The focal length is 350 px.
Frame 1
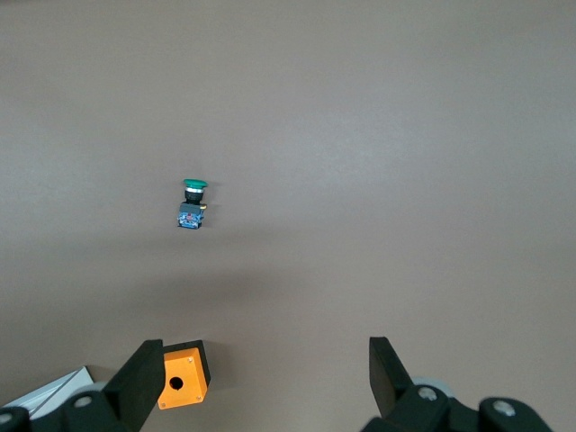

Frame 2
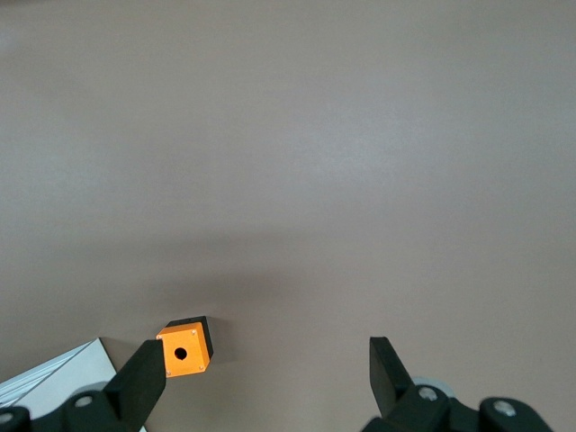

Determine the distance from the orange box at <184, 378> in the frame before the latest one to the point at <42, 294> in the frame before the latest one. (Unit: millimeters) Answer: About 290 mm, straight-line.
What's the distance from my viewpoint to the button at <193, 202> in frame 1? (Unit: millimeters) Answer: About 569 mm.
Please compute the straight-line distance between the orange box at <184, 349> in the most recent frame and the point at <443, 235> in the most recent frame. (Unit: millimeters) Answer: My estimate is 499 mm.
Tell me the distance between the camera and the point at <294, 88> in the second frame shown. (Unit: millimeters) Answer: Maybe 606 mm.
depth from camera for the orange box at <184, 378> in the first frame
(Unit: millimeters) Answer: It's 547 mm away.
